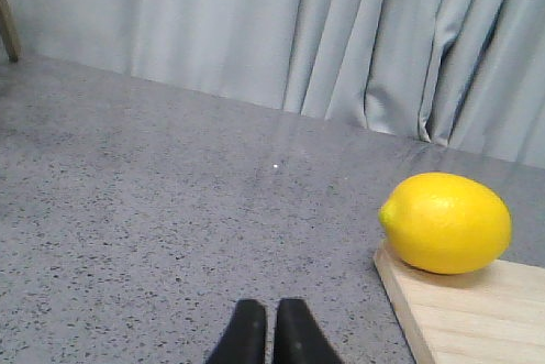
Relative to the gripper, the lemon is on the right.
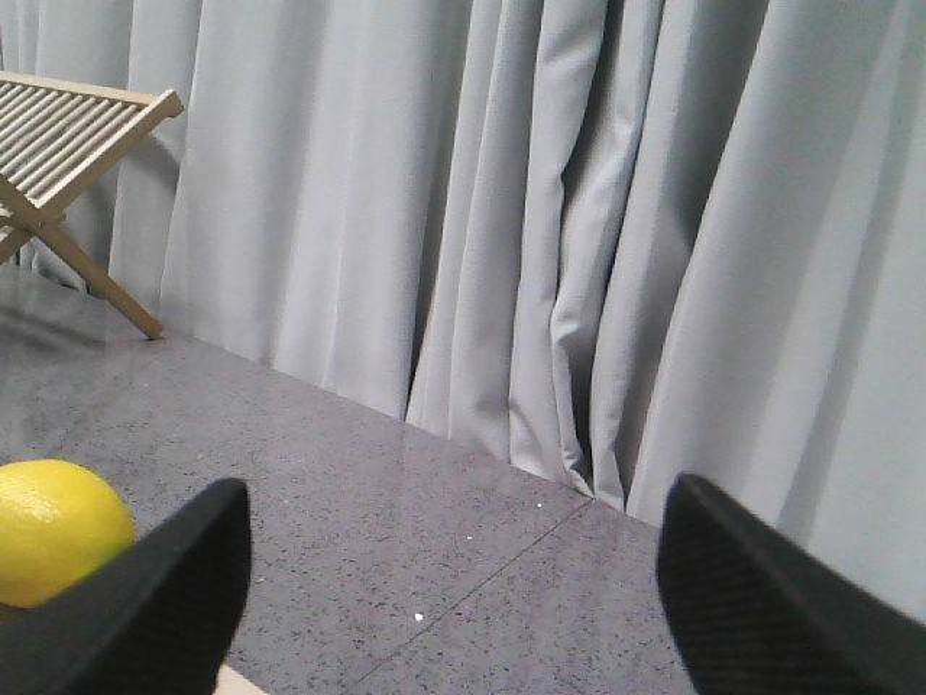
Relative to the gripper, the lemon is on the left.
